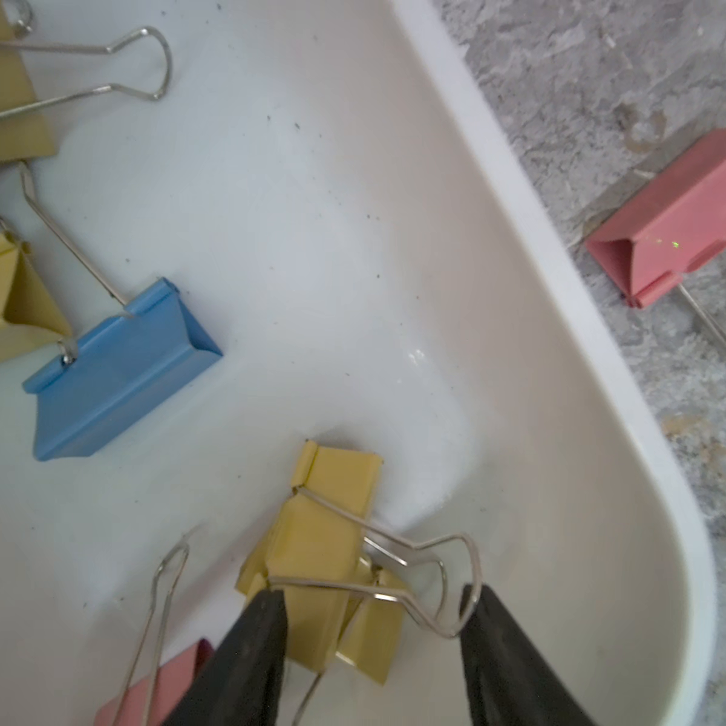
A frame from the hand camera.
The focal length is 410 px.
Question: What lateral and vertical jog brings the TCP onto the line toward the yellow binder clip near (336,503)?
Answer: In its own frame, the gripper should go toward the yellow binder clip near (336,503) by 1.0 centimeters to the left and 1.0 centimeters up.

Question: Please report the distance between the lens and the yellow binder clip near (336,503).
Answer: From the viewpoint of this photo, the yellow binder clip near (336,503) is 10.8 centimeters away.

